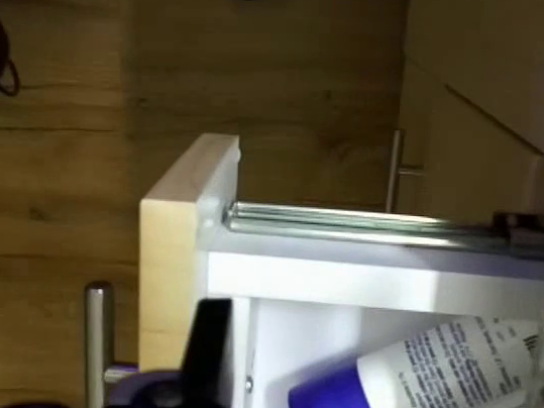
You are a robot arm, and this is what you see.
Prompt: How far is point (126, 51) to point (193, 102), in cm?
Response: 10.8 cm

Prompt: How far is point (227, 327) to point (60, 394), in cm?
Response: 108.9 cm

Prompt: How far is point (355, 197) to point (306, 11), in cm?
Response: 25.7 cm

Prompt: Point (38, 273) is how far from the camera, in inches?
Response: 43.0 in

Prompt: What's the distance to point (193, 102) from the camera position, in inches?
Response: 39.6 in

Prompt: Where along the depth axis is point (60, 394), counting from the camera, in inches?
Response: 45.1 in

